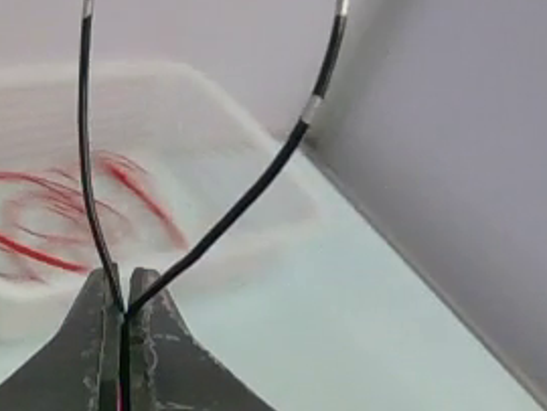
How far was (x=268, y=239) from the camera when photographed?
67.3 cm

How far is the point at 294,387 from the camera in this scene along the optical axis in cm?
70.1

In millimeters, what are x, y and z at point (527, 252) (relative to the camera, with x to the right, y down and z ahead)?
(262, 48, 887)

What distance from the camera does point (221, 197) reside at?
2.686 feet

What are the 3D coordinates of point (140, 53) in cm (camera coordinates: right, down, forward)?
(-13.6, -15.6, 80.0)

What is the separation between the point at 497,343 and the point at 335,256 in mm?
203

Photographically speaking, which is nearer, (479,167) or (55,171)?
(55,171)

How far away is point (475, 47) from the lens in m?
0.899

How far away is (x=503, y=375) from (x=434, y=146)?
270 mm

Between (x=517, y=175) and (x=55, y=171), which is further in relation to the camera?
(x=517, y=175)

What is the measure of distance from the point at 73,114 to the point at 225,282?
0.227 metres

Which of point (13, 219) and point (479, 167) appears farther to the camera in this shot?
point (479, 167)

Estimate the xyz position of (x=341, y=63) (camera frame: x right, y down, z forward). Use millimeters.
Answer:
(82, -179, 1023)

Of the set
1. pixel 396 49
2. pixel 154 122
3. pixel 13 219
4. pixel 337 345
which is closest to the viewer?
pixel 13 219

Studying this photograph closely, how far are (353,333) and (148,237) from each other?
0.217 meters

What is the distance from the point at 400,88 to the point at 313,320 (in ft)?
1.117

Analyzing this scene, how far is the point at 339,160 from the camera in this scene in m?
1.061

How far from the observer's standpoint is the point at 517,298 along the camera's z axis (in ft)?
2.961

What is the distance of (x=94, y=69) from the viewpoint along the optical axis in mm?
770

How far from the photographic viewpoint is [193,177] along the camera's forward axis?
843 mm

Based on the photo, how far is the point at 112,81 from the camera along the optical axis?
786 millimetres

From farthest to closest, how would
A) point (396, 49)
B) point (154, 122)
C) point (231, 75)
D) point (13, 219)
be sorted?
point (396, 49), point (231, 75), point (154, 122), point (13, 219)

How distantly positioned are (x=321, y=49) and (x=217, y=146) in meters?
0.233
